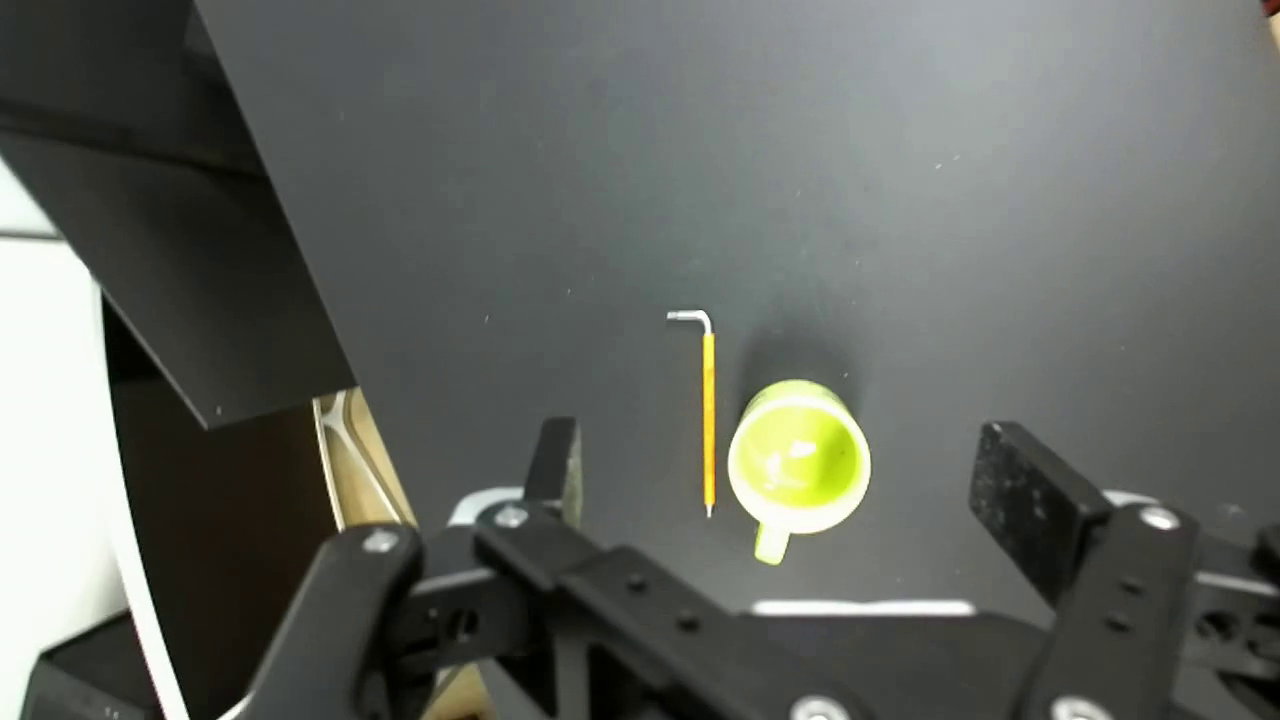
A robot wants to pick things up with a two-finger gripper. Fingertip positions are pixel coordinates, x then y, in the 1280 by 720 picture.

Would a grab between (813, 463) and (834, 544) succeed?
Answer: Yes

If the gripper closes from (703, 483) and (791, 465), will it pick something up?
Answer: Yes

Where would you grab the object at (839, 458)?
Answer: [[720, 439], [851, 397]]

